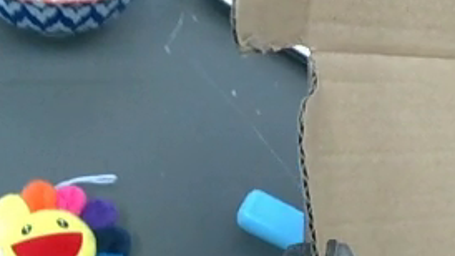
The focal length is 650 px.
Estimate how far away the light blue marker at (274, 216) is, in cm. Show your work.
Physical size ≈ 2.3 cm
Endpoints: (263, 240), (282, 201)
Size in the image = √((282 - 263)² + (240 - 201)²) = 43 px
Distance = focal length × physical size / size in the image = 650 × 2.3 / 43 = 34.8 cm
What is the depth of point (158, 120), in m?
0.38
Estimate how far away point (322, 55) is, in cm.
16.8
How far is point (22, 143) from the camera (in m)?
0.35
